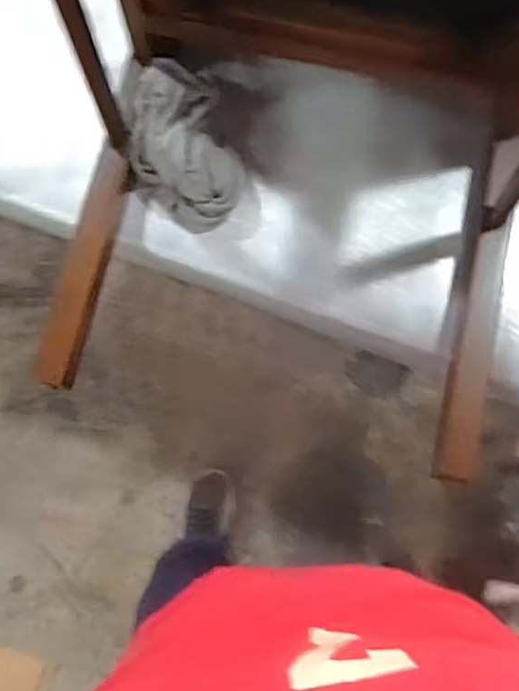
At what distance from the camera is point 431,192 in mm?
752

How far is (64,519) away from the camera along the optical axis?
1.402m

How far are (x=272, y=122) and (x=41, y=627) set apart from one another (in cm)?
107.3

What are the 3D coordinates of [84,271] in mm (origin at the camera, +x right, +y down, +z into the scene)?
(-181, -76, 719)

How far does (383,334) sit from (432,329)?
0.053 meters

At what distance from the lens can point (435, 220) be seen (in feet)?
2.444

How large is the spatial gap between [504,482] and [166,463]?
68.1cm

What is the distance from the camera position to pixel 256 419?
143.9 centimetres

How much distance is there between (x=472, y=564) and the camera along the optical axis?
1.329 m

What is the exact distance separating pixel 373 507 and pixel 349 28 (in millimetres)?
940

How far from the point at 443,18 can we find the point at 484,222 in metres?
0.202

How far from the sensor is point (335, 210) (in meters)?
0.769

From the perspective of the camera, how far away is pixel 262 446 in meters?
1.432

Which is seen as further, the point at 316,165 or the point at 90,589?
the point at 90,589

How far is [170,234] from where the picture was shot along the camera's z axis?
2.574ft

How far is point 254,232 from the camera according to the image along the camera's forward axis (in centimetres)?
77.5

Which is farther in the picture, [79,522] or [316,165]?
[79,522]

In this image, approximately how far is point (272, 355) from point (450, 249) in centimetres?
73.2

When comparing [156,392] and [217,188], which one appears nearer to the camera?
[217,188]

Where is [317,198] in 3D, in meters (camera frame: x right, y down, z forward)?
(0.065, -0.164, 0.773)

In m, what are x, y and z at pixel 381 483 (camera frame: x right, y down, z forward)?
(0.244, 0.275, 1.371)
